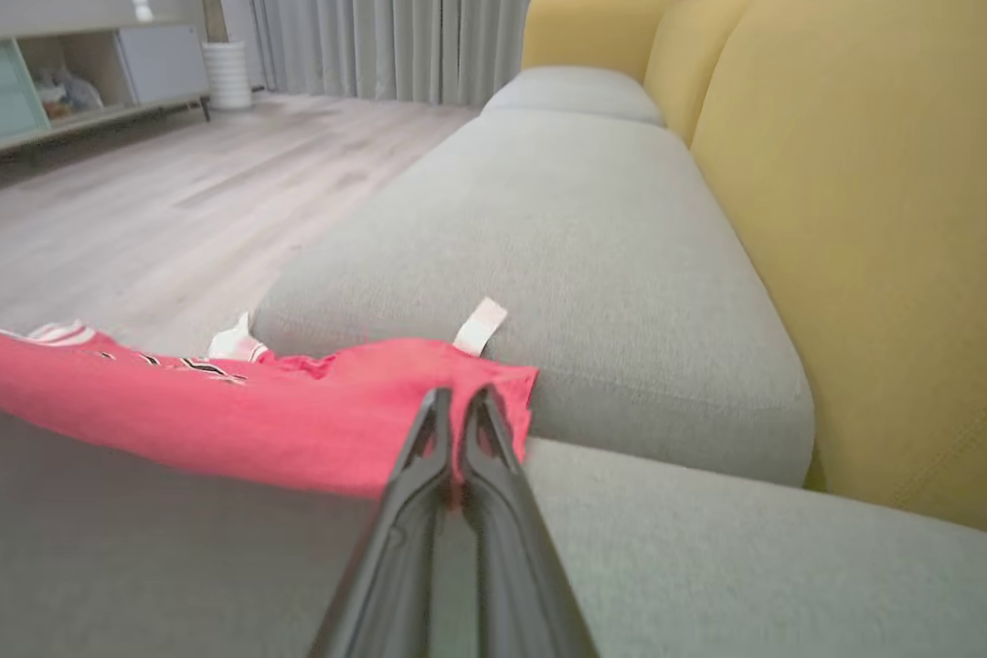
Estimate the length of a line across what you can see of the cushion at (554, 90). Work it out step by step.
Physical size ≈ 51.1 cm
Edge pixels: (503, 87), (649, 98)
Apparent size = √((649 − 503)² + (98 − 87)²) = 146 px
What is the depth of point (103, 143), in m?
2.117
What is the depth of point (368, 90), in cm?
315.5
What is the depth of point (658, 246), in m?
0.515
